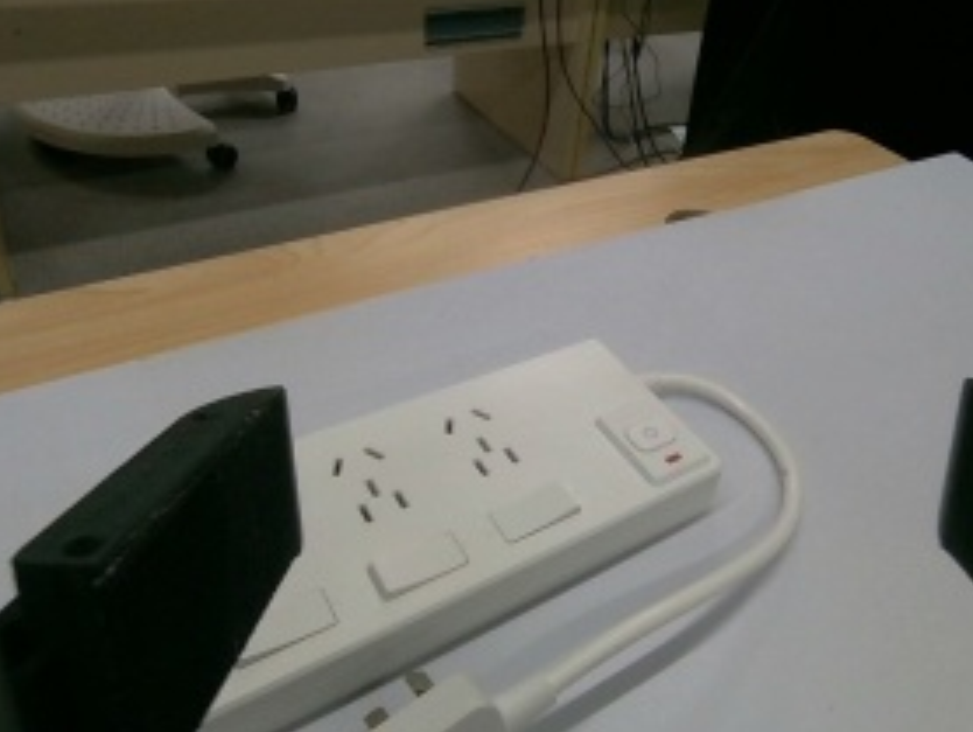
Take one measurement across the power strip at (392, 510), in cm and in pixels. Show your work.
Real size ≈ 8.7 cm
Edge pixels: (349, 425), (459, 640)
Apparent size = √((459 − 349)² + (640 − 425)²) = 242 px
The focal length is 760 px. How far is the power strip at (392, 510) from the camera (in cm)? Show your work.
Distance from the camera = focal length × real size / apparent size = 760 × 8.7 / 242 = 27.3 cm
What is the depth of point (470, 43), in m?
1.480
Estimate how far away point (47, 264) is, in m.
1.424
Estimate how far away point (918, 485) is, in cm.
32.4
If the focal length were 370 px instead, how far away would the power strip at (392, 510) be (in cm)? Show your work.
Distance from the camera = focal length × real size / apparent size = 370 × 8.7 / 242 = 13.3 cm
